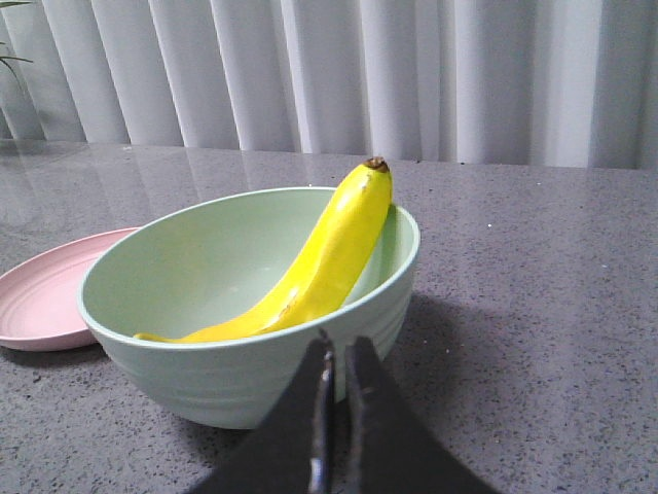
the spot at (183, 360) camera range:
8.5 inches
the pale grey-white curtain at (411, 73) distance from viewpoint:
27.3 inches
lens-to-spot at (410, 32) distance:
26.4 inches
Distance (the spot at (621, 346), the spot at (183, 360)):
10.5 inches
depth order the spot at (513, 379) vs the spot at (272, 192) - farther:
the spot at (272, 192)
